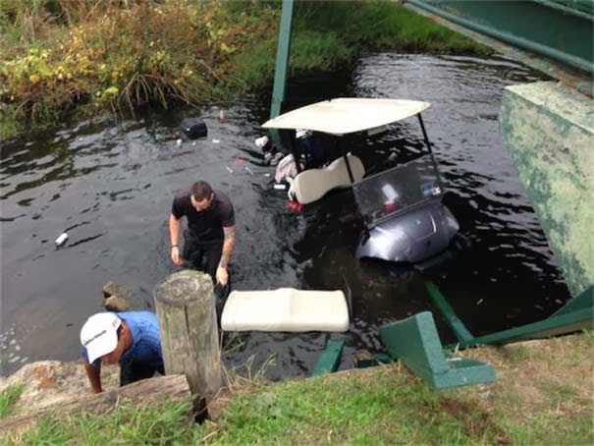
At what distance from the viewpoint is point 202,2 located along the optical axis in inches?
629

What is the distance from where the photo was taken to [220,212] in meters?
7.07

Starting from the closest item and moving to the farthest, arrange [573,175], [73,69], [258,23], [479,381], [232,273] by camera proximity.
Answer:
[479,381] → [573,175] → [232,273] → [73,69] → [258,23]

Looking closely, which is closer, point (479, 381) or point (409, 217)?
point (479, 381)

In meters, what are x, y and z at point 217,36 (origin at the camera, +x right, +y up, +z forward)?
(-2.17, 5.07, 15.23)

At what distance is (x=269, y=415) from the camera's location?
157 inches

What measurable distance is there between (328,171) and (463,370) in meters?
6.15

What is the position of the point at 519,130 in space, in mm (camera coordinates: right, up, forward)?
(2396, 997, 6004)

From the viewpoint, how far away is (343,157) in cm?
875

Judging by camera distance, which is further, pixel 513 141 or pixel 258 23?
pixel 258 23

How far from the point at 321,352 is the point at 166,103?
355 inches

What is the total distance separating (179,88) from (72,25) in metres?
3.66

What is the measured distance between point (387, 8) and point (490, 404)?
16.0 metres

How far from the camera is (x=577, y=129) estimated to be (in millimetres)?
5152

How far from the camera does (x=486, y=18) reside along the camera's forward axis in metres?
7.00

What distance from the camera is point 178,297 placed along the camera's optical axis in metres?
3.59

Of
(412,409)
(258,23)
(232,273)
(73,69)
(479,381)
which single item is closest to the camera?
(479,381)

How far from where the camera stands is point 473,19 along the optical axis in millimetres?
7188

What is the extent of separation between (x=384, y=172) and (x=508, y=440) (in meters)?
4.56

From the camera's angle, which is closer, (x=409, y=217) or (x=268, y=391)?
(x=268, y=391)

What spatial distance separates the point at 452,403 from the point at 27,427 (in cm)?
296

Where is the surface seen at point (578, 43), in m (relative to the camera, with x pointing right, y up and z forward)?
(2.90, 1.84, 5.75)

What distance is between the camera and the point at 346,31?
17.4m
